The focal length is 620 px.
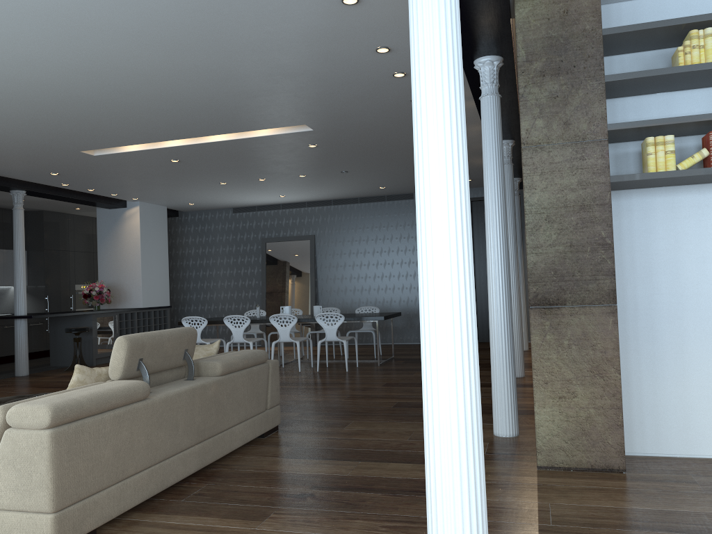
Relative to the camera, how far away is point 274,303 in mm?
12920

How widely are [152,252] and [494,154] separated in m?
9.14

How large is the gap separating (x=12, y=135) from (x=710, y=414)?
714 cm

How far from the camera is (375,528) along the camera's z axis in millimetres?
2983

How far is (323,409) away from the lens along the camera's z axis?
595 centimetres

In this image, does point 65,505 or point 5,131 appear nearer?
point 65,505

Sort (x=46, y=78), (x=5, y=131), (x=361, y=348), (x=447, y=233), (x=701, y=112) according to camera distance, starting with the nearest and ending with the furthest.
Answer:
(x=447, y=233)
(x=701, y=112)
(x=46, y=78)
(x=5, y=131)
(x=361, y=348)

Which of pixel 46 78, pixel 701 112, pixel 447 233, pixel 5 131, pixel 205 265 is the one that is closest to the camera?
pixel 447 233

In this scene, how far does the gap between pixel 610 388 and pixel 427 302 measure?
2.33m

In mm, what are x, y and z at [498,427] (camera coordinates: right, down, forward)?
(1080, 1211, 4660)

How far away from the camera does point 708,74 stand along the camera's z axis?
3683 millimetres

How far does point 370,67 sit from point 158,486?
3.57 meters

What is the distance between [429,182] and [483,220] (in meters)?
10.4

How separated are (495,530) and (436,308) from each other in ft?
5.24

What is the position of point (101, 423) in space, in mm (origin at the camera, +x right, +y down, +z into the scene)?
(-1266, 779, 3064)

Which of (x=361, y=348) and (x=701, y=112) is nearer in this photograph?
(x=701, y=112)

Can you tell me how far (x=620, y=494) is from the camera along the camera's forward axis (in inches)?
130

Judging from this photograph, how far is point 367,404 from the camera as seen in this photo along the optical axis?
6141 millimetres

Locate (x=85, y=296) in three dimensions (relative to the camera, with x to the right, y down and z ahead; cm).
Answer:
(-482, 53, 1098)

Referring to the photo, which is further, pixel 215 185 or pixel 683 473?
pixel 215 185

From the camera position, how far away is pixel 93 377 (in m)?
3.56

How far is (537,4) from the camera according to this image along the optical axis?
3.86 meters

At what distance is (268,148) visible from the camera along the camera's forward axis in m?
7.93
